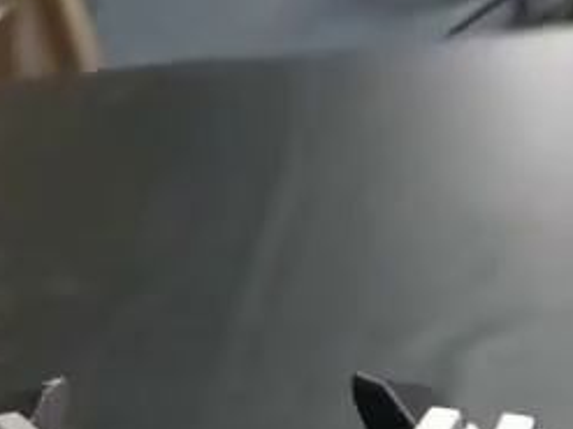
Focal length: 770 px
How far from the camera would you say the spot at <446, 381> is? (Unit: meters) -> Roughly 0.325 m from the viewpoint.
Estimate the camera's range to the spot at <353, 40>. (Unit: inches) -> Estimated at 111.6 in.
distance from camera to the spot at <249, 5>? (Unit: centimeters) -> Close to 336.5 cm.
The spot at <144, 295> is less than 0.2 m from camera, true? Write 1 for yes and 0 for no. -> 0
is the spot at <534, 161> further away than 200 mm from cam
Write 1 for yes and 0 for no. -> 1
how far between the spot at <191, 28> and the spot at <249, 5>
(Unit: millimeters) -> 292 mm or so.
